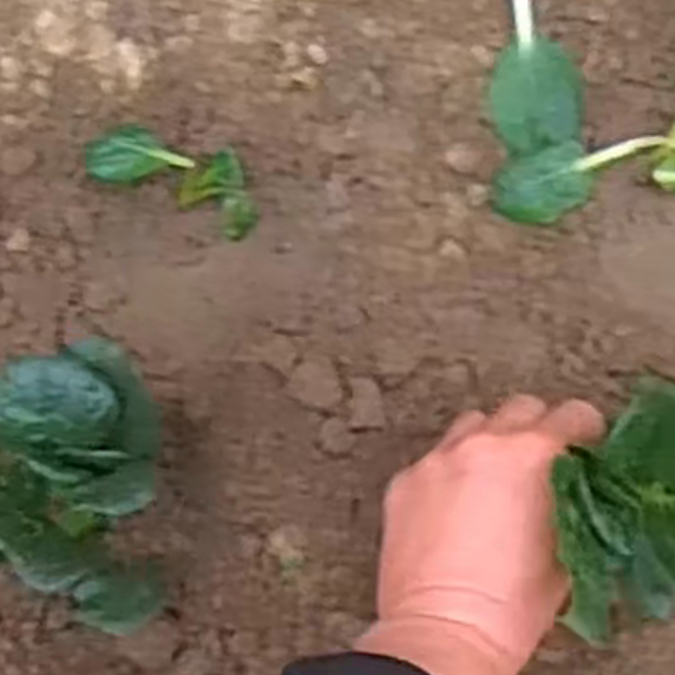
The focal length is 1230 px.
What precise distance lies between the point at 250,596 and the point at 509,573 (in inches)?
6.14

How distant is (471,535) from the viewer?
442mm

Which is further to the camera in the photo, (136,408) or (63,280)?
(63,280)

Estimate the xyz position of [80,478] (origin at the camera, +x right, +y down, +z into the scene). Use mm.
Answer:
(-105, 58, 500)

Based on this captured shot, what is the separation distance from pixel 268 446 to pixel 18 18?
0.240m

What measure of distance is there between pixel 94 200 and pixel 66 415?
143 millimetres

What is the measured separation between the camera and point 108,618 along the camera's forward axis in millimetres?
503

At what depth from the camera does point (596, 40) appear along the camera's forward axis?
58.6cm

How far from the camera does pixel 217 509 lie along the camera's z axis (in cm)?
55.8

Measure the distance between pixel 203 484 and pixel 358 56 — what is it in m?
0.216

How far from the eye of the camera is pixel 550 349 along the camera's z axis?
1.853 feet

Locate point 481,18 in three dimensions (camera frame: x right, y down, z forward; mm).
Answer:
(67, -150, 588)

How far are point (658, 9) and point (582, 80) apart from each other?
48 millimetres

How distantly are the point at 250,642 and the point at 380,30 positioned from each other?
291 millimetres

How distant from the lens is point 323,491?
55.0cm

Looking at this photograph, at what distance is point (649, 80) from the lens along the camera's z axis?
0.591m

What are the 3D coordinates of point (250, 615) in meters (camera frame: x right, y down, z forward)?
(-0.039, 0.124, 0.545)

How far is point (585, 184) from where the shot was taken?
22.57 inches

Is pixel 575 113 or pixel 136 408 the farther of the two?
pixel 575 113

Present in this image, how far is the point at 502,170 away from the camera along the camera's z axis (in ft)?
1.920
